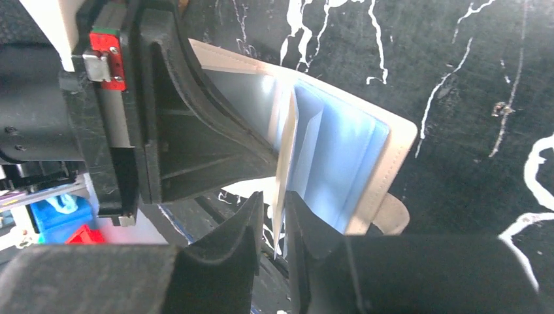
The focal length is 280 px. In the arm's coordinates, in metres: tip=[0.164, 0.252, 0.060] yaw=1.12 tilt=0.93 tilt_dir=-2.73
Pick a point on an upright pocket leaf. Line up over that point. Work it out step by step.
Upright pocket leaf: pixel (285, 150)
Spot straight below the gripper: (309, 173)
Gap right in the image ≈ -0.012 m
Gap up in the image ≈ 0.014 m
Image right, in the arm's axes = (cos(yaw), sin(yaw)) = (cos(1.12), sin(1.12)) = (0.436, 0.900)
Image up, in the arm's axes = (-sin(yaw), cos(yaw)) = (-0.900, 0.436)
Move = gap right × image right + gap up × image up = -0.012 × (0.436, 0.900) + 0.014 × (-0.900, 0.436) = (-0.018, -0.005) m
Goal = tip + move = (0.164, 0.252) + (-0.018, -0.005) = (0.146, 0.247) m
Length of the move = √((-0.018)² + (-0.005)²) = 0.019 m
Lined up already (within 0.02 m)? 0.019 < 0.02, so yes
